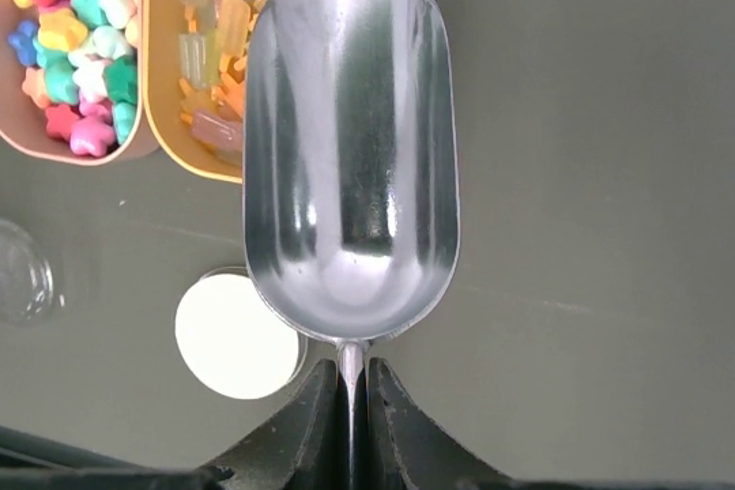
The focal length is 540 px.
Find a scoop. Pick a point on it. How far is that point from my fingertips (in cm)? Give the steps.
Where the fingertips would meet: pixel (354, 367), depth ~ 14.9 cm
Scoop: pixel (350, 170), depth ~ 12.2 cm
Forward = object depth - fingertip depth = 12.2 - 14.9 = -2.7 cm
Right of the fingertips ~ 0.0 cm
Down from the fingertips ~ -4.8 cm
Distance = sqrt(forward**2 + right**2 + down**2) = sqrt((-2.7)**2 + 0.0**2 + (-4.8)**2) = 5.5 cm
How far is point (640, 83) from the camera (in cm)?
24.8
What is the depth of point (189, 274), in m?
0.335
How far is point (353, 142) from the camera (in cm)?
12.2
